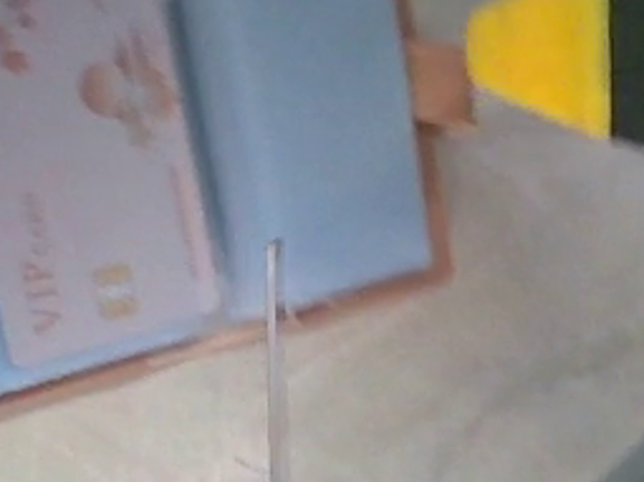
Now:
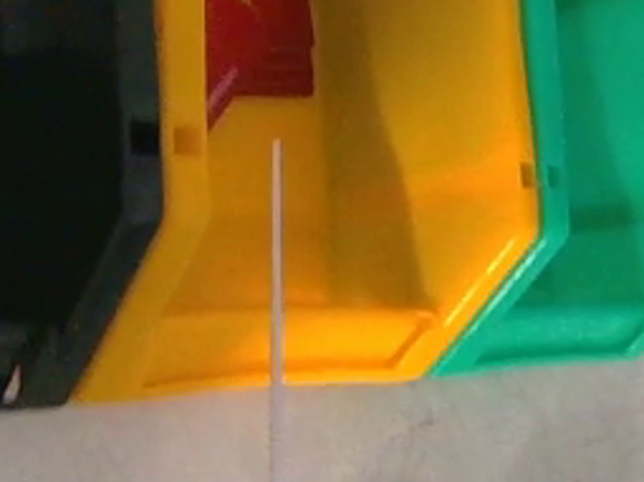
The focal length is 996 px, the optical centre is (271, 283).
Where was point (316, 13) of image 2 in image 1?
out of view
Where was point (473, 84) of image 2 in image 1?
out of view
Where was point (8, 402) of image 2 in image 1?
out of view
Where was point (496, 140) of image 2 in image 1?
out of view
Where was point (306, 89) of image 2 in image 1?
out of view
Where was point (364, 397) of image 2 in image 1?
out of view
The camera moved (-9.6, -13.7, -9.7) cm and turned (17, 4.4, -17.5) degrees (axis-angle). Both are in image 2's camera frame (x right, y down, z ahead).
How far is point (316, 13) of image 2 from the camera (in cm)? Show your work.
Match in image 1: out of view, so can't triangulate
Estimated depth ≈ 33.0 cm
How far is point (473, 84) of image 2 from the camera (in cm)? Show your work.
Match in image 1: out of view, so can't triangulate
Estimated depth ≈ 28.4 cm
